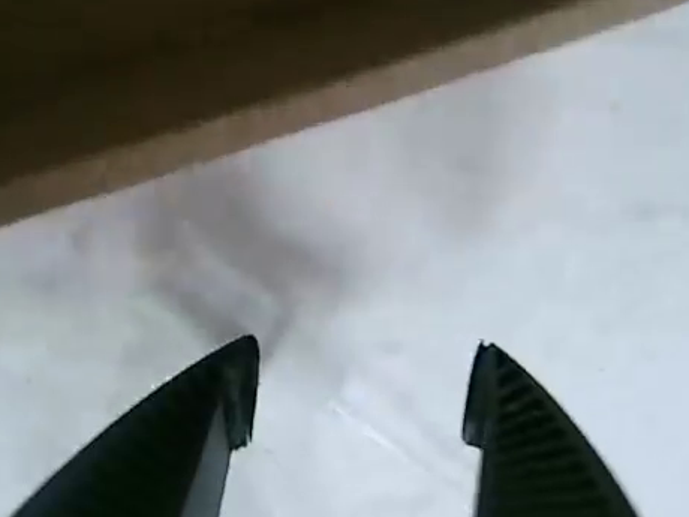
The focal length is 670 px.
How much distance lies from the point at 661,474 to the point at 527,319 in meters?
0.077

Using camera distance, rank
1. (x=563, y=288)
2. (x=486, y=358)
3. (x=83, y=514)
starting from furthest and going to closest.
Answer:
1. (x=563, y=288)
2. (x=486, y=358)
3. (x=83, y=514)

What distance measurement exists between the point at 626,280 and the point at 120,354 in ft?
0.425

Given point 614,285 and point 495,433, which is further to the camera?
point 614,285

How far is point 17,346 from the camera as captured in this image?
146mm

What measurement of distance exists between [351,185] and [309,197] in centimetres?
1.0

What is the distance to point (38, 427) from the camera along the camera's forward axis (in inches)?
6.02

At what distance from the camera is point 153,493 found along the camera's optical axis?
3.66 inches

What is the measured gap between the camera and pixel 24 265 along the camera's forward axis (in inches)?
5.58

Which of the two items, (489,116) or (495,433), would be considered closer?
(495,433)

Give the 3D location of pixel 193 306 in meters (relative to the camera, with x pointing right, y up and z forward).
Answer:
(-0.035, -0.011, 0.155)

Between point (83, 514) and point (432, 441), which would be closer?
point (83, 514)

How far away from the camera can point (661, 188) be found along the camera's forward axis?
17.5 cm

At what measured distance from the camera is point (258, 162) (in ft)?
0.485

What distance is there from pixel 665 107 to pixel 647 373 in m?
0.074

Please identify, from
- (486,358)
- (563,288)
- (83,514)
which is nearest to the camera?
(83,514)

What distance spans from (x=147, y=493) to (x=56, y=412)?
7.2 cm

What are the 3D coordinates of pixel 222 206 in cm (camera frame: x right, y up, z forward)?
(-2.7, 1.2, 14.9)

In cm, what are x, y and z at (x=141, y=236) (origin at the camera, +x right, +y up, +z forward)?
(-4.4, 0.5, 14.6)

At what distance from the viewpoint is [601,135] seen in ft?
0.543

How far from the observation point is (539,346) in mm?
181

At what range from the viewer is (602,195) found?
0.560 ft

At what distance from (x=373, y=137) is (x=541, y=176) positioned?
4.2cm
